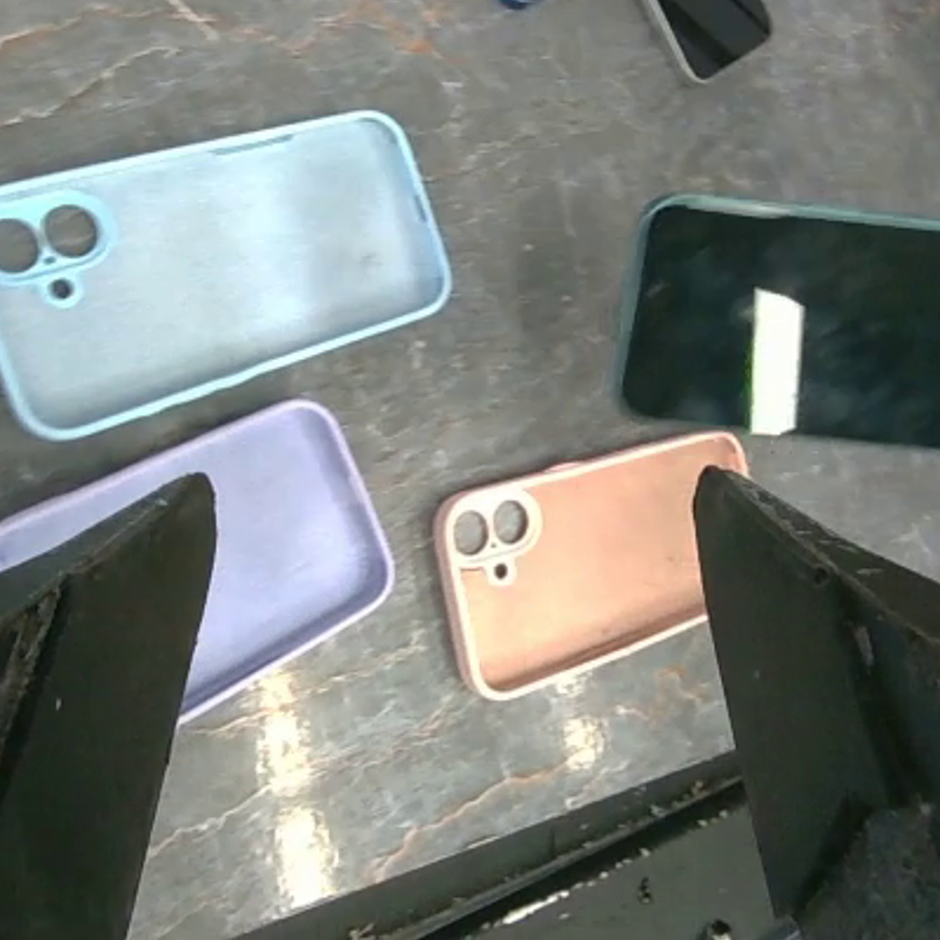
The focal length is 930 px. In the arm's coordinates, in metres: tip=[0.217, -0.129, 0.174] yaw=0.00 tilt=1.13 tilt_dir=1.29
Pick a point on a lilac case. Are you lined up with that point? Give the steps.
Lilac case: at (283, 539)
Where the gripper would land if lowered straight down: (197, 519)
Offset right in the picture ≈ 0.027 m
Offset up in the picture ≈ -0.006 m
Picture right, in the arm's axes = (cos(yaw), sin(yaw)) = (cos(0.00), sin(0.00)) = (1.000, 0.000)
Picture up, in the arm's axes = (-sin(yaw), cos(yaw)) = (0.000, 1.000)
Move = offset right × picture right + offset up × picture up = 0.027 × (1.000, 0.000) + (-0.006) × (0.000, 1.000) = (0.027, -0.006) m
New position = tip + move = (0.217, -0.129) + (0.027, -0.006) = (0.244, -0.135) m
Distance to move = √(0.027² + (-0.006)²) = 0.028 m
Lined up (within 0.02 m)? 0.028 ≥ 0.02, so no
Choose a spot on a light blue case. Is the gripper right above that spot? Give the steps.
Light blue case: at (205, 269)
Where the gripper would land if lowered straight down: (197, 519)
Offset right in the picture ≈ -0.003 m
Offset up in the picture ≈ 0.080 m
Picture right, in the arm's axes = (cos(yaw), sin(yaw)) = (cos(0.00), sin(0.00)) = (1.000, 0.000)
Picture up, in the arm's axes = (-sin(yaw), cos(yaw)) = (0.000, 1.000)
Move = offset right × picture right + offset up × picture up = -0.003 × (1.000, 0.000) + 0.080 × (0.000, 1.000) = (-0.003, 0.080) m
New position = tip + move = (0.217, -0.129) + (-0.003, 0.080) = (0.214, -0.049) m
Distance to move = √((-0.003)² + 0.080²) = 0.080 m
Lined up (within 0.02 m)? 0.080 ≥ 0.02, so no
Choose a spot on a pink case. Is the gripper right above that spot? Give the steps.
Pink case: at (605, 555)
Where the gripper would land if lowered straight down: (197, 519)
Offset right in the picture ≈ 0.160 m
Offset up in the picture ≈ -0.013 m
Picture right, in the arm's axes = (cos(yaw), sin(yaw)) = (cos(0.00), sin(0.00)) = (1.000, 0.000)
Picture up, in the arm's axes = (-sin(yaw), cos(yaw)) = (0.000, 1.000)
Move = offset right × picture right + offset up × picture up = 0.160 × (1.000, 0.000) + (-0.013) × (0.000, 1.000) = (0.160, -0.013) m
New position = tip + move = (0.217, -0.129) + (0.160, -0.013) = (0.377, -0.142) m
Distance to move = √(0.160² + (-0.013)²) = 0.161 m
Lined up (within 0.02 m)? 0.161 ≥ 0.02, so no
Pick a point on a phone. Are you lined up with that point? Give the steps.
Phone: at (863, 323)
Where the gripper would land if lowered straight down: (197, 519)
Offset right in the picture ≈ 0.158 m
Offset up in the picture ≈ 0.055 m
Picture right, in the arm's axes = (cos(yaw), sin(yaw)) = (cos(0.00), sin(0.00)) = (1.000, 0.000)
Picture up, in the arm's axes = (-sin(yaw), cos(yaw)) = (0.000, 1.000)
Move = offset right × picture right + offset up × picture up = 0.158 × (1.000, 0.000) + 0.055 × (0.000, 1.000) = (0.158, 0.055) m
New position = tip + move = (0.217, -0.129) + (0.158, 0.055) = (0.375, -0.074) m
Distance to move = √(0.158² + 0.055²) = 0.167 m
Lined up (within 0.02 m)? 0.167 ≥ 0.02, so no
